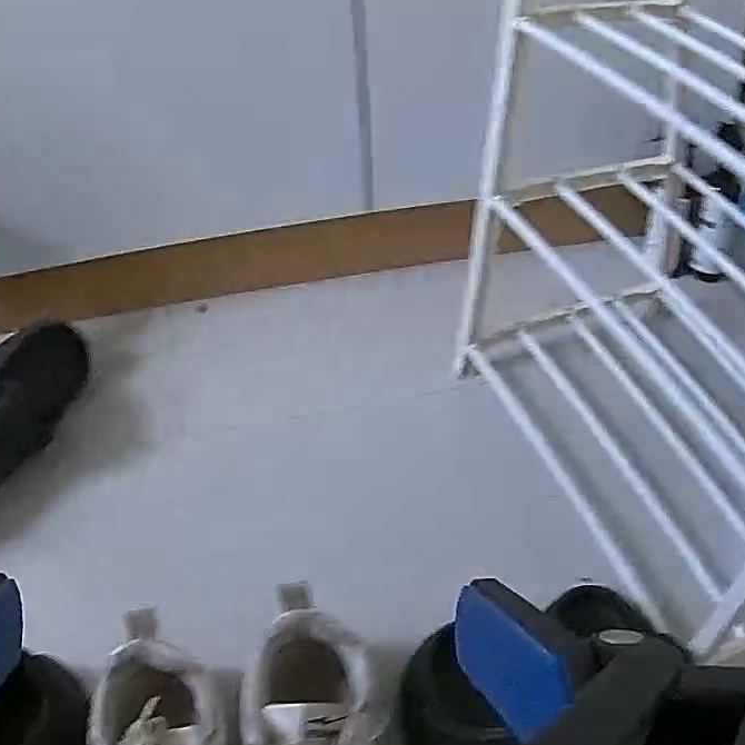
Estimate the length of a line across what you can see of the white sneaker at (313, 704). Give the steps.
Physical span ≈ 8.9 cm
Edges: (240, 709), (375, 701)
Span in pixels = sqrt((375 - 240)^2 + (709 - 701)^2) = 135 px
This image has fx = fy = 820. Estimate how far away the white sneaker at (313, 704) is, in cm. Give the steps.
Depth = focal length * physical span / span in pixels = 820 * 8.9 / 135 = 54.1 cm
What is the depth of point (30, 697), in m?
0.577
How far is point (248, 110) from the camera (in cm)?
83.3
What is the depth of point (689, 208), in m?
0.884
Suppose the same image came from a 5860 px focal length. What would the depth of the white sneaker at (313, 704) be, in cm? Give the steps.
Depth = focal length * physical span / span in pixels = 5860 * 8.9 / 135 = 386.3 cm
